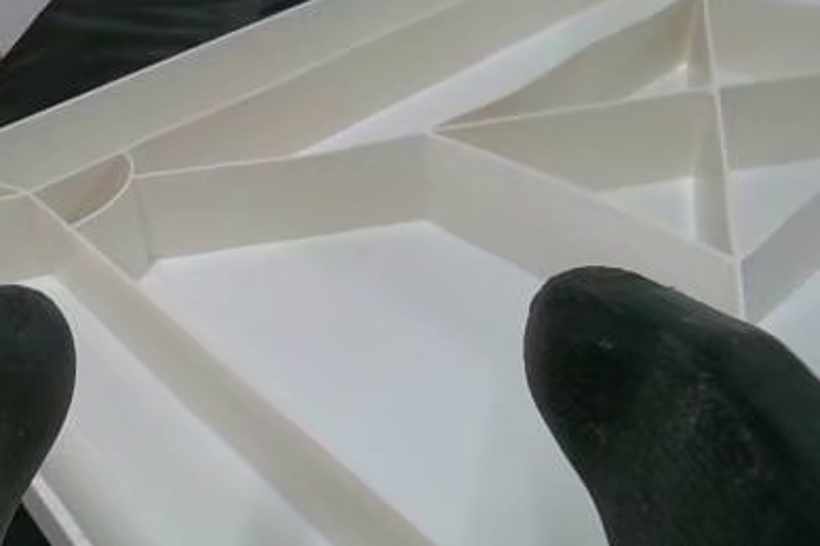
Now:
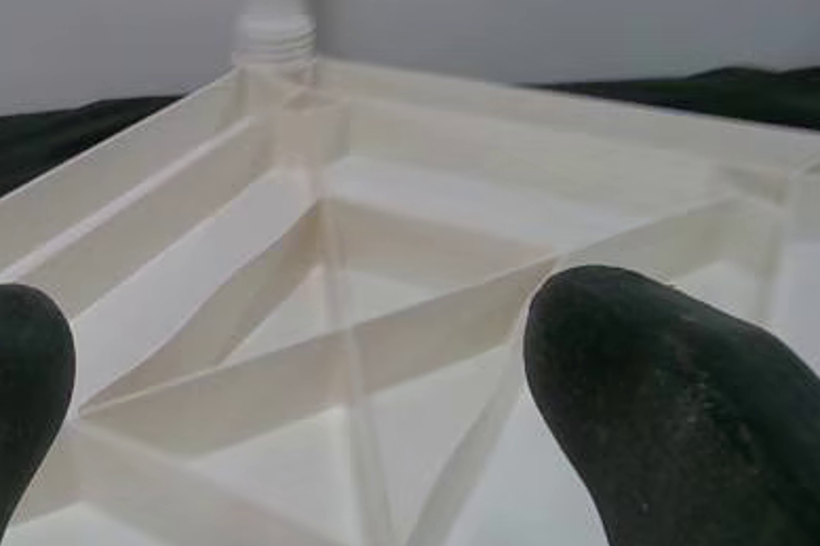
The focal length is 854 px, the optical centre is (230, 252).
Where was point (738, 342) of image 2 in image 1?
on the gripper
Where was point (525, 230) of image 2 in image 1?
out of view
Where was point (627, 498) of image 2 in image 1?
on the gripper
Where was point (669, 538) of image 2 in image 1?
on the gripper
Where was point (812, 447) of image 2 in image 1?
on the gripper
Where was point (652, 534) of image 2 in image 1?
on the gripper
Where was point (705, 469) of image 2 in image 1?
on the gripper
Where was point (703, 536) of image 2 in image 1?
on the gripper
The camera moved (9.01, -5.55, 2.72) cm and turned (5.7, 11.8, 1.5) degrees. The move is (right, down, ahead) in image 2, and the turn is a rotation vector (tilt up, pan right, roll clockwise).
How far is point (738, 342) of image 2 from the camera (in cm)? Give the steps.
Match in image 1: it moves with the camera, so can't triangulate
Estimated depth ~ 7.3 cm
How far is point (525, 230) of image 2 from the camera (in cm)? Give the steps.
Match in image 1: out of view, so can't triangulate
Estimated depth ~ 35.4 cm
